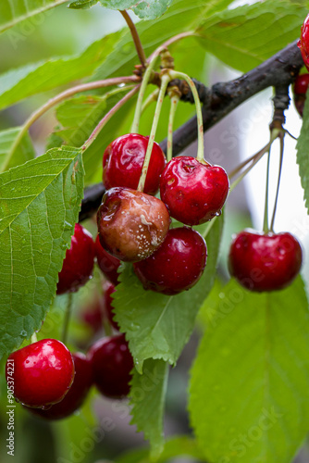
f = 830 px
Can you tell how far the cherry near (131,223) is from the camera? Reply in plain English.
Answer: The cherry near (131,223) sits 0.219 m from the camera.
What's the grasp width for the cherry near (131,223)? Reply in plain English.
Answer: The cherry near (131,223) measures 0.020 m across.
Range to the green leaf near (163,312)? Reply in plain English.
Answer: The green leaf near (163,312) has a depth from the camera of 0.260 m.
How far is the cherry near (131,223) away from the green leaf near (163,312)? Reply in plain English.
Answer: Measured in 3D, the distance from the cherry near (131,223) to the green leaf near (163,312) is 0.049 m.
